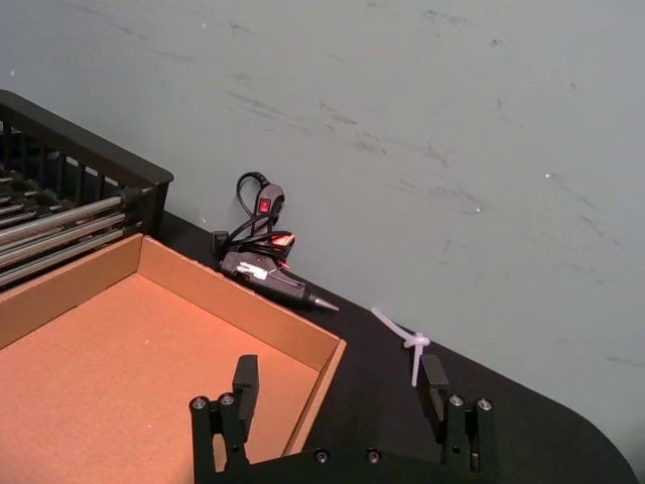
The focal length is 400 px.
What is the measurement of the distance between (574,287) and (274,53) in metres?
0.35

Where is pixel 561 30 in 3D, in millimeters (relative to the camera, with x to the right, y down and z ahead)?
(180, -165, 298)

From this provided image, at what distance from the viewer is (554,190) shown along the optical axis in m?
0.34

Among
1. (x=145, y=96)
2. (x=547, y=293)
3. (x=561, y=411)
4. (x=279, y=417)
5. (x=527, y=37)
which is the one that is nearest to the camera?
(x=279, y=417)

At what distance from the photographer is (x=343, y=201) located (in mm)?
401

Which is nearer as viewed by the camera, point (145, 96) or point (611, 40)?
point (611, 40)

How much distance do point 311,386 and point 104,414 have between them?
0.479 ft

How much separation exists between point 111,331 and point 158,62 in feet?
0.93

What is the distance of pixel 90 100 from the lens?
457 millimetres

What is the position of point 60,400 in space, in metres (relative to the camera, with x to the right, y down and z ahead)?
(-0.158, 0.091, 0.235)

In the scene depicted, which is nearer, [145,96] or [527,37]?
[527,37]

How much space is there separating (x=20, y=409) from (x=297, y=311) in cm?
22.8

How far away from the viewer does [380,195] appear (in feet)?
1.27

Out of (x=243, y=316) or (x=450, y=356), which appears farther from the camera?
(x=450, y=356)

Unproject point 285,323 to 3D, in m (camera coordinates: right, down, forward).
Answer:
(-0.032, 0.062, 0.326)

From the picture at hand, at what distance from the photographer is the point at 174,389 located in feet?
0.88

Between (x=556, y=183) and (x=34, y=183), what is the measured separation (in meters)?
0.49

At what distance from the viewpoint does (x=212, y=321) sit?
339mm

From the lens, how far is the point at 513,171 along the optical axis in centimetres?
34.3

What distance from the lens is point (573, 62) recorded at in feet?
0.99

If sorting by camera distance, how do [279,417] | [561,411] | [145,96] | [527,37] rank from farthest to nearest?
[145,96], [561,411], [527,37], [279,417]

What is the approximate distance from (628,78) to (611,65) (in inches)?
0.64

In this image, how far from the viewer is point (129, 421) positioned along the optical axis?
23.8 centimetres
